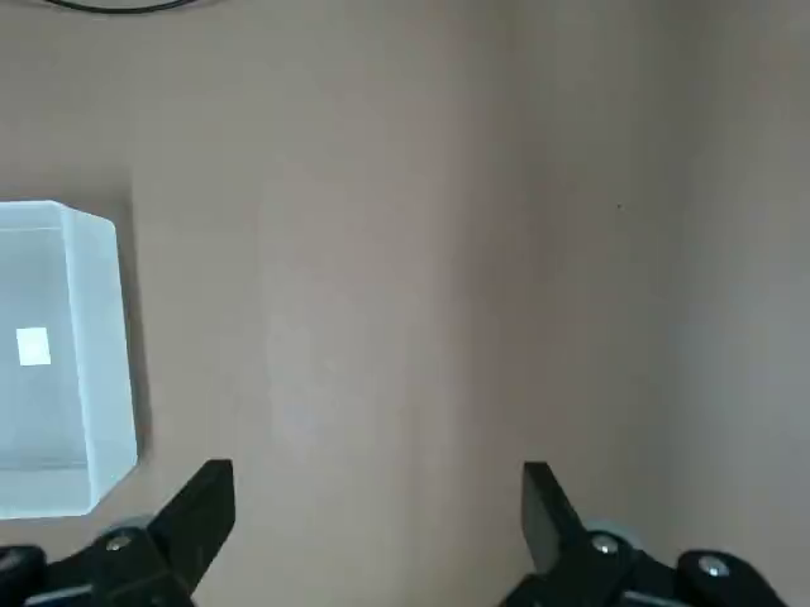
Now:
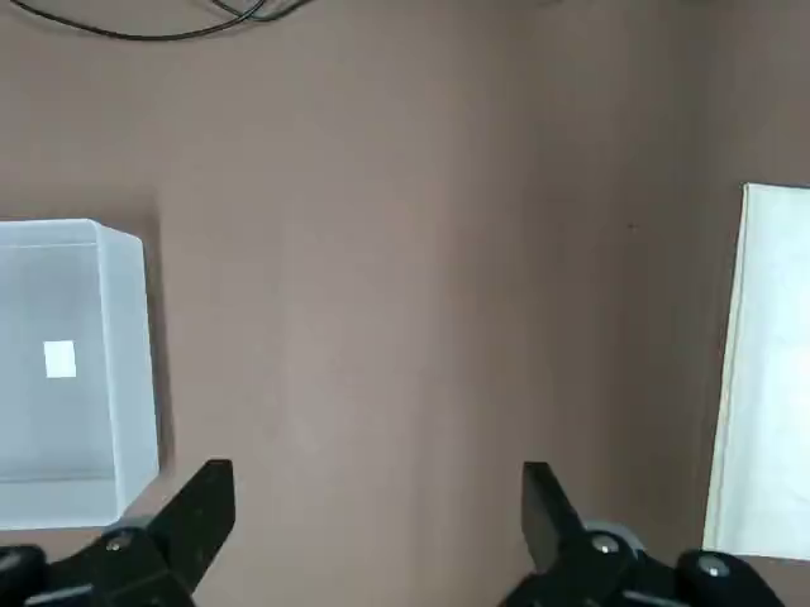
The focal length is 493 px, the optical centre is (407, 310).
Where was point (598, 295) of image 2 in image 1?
[584, 278]
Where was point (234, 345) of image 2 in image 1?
[212, 332]
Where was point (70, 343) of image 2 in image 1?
[43, 329]
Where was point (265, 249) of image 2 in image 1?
[241, 233]
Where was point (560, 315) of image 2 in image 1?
[545, 299]
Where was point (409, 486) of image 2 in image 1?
[392, 473]
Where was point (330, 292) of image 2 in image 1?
[310, 277]
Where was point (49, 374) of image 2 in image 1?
[23, 362]
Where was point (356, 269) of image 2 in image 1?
[335, 253]
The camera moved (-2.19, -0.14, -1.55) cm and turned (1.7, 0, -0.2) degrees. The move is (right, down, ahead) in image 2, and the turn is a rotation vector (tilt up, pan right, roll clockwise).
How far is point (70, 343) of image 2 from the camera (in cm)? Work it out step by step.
Same point in image 1: (43, 329)
Lens distortion: small
Corrected for the turn = (43, 329) rotated by (-1.7, 0, 0.2) degrees = (42, 342)
Parallax in x = 42 - 70 = -28 px
Pixels from centre = 42 - 407 = -365 px
Depth = (focal length * move right - pixels from centre * move ahead) / parallax = (493 * (-2.19) - (-365) * (-1.55)) / (-28) = (-1079.67 - 565.75) / (-28) = -1645.42 / (-28) = 58.8 cm
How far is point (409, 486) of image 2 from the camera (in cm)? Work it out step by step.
Same point in image 1: (392, 473)
Lens distortion: small
Corrected for the turn = (392, 473) rotated by (-1.7, 0, 0.2) degrees = (391, 489)
Parallax in x = 391 - 409 = -18 px
Pixels from centre = 391 - 407 = -16 px
Depth = (focal length * move right - pixels from centre * move ahead) / parallax = (493 * (-2.19) - (-16) * (-1.55)) / (-18) = (-1079.67 - 24.8) / (-18) = -1104.47 / (-18) = 61.4 cm
